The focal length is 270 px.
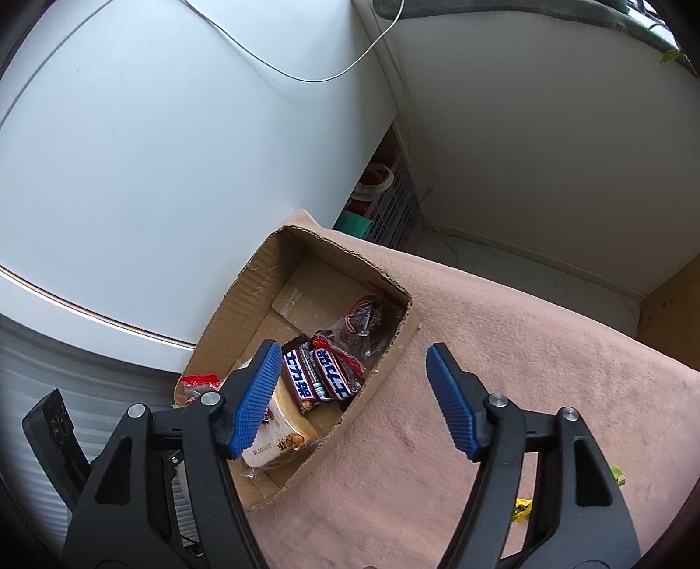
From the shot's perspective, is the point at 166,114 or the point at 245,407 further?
the point at 166,114

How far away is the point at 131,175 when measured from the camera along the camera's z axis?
186 millimetres

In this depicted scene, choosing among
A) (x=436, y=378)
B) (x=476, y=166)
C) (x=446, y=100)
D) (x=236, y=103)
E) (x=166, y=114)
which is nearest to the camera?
(x=436, y=378)

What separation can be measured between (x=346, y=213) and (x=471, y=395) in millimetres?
575

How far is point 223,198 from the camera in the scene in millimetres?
293

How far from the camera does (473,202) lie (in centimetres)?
74.2

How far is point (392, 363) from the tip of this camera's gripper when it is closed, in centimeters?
10.7

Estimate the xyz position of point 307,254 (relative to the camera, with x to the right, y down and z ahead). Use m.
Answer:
(-0.051, -0.027, 0.315)

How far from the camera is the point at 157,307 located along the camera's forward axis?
254mm

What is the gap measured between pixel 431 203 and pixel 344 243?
64.2cm

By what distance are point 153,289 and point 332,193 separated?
33.6 cm

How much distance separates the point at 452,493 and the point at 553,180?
0.649 metres

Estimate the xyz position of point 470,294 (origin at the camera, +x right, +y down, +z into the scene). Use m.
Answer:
(0.109, 0.016, 0.233)

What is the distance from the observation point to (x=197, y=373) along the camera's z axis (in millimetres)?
265

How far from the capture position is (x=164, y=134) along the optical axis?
19.9 centimetres

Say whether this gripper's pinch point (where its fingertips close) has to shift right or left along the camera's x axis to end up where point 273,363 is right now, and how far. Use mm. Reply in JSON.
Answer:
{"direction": "left", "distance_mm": 34}

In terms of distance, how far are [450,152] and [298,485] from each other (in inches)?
28.55

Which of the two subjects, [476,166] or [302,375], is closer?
[302,375]

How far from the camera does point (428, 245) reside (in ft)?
3.320

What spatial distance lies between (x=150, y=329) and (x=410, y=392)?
293 millimetres

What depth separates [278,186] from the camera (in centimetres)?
36.1

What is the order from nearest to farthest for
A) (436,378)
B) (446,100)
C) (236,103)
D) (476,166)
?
(436,378) → (236,103) → (446,100) → (476,166)

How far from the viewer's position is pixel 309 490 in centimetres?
21.3

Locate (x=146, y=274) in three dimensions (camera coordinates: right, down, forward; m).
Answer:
(-0.224, -0.003, 0.233)

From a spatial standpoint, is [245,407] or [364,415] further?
[364,415]

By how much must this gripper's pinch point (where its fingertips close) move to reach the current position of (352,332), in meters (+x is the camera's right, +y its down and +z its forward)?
(0.000, 0.009, 0.091)

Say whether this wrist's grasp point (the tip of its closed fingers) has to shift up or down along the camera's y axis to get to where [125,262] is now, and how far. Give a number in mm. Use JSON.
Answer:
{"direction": "up", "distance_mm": 51}
